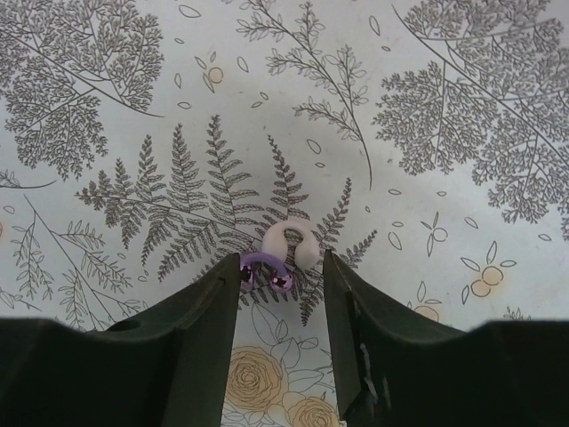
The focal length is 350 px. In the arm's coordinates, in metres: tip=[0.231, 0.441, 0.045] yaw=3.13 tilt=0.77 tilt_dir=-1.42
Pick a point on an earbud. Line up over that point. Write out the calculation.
Earbud: pixel (276, 245)
Going straight down, the gripper lands at: (286, 254)
Error right in the picture ≈ -0.004 m
Error up in the picture ≈ 0.005 m
Picture right, in the arm's axes = (cos(yaw), sin(yaw)) = (cos(3.13), sin(3.13)) = (-1.000, 0.012)
Picture up, in the arm's axes = (-sin(yaw), cos(yaw)) = (-0.012, -1.000)
Move = error right × picture right + error up × picture up = -0.004 × (-1.000, 0.012) + 0.005 × (-0.012, -1.000) = (0.004, -0.005) m
New position = tip + move = (0.231, 0.441) + (0.004, -0.005) = (0.235, 0.436) m
Distance to move = √(0.004² + (-0.005)²) = 0.006 m
Lined up before the move (within 0.02 m)? 0.006 < 0.02, so yes
